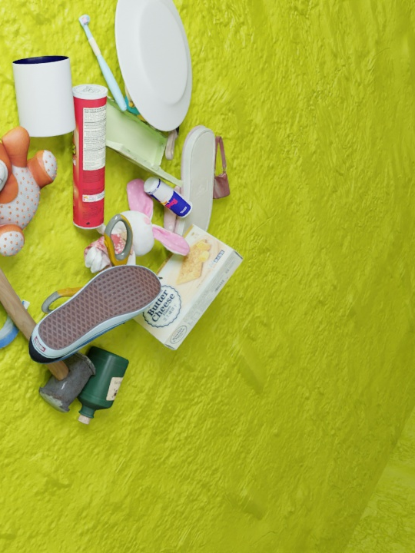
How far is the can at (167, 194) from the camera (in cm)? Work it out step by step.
Opposite edges: (145, 180), (189, 213)
Physical span across the view ≈ 9.5 cm
Span in pixels = √((189 - 145)² + (213 - 180)²) = 55 px
Focal length ≈ 710 px
Depth = focal length × physical span / span in pixels = 710 × 9.5 / 55 = 122.6 cm
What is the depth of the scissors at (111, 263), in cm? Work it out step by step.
Opposite edges: (129, 222), (49, 321)
Physical span across the view ≈ 20.2 cm
Span in pixels = √((129 - 49)² + (321 - 222)²) = 127 px
Depth = focal length × physical span / span in pixels = 710 × 20.2 / 127 = 112.9 cm
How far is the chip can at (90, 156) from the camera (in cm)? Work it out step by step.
Opposite edges: (89, 84), (89, 229)
Physical span across the view ≈ 22.0 cm
Span in pixels = 229 - 84 = 145 px
Depth = focal length × physical span / span in pixels = 710 × 22.0 / 145 = 107.7 cm
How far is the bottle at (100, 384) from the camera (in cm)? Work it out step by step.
Opposite edges: (110, 351), (84, 423)
Physical span across the view ≈ 13.4 cm
Span in pixels = √((110 - 84)² + (423 - 351)²) = 77 px
Depth = focal length × physical span / span in pixels = 710 × 13.4 / 77 = 123.6 cm
